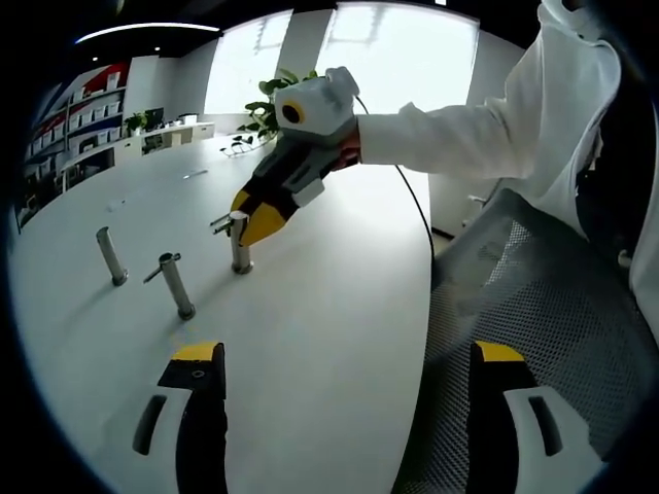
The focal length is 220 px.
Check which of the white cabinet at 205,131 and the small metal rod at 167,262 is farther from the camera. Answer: The white cabinet.
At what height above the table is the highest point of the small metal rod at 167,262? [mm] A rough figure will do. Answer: 64 millimetres.
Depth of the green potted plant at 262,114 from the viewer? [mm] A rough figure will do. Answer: 688 millimetres.
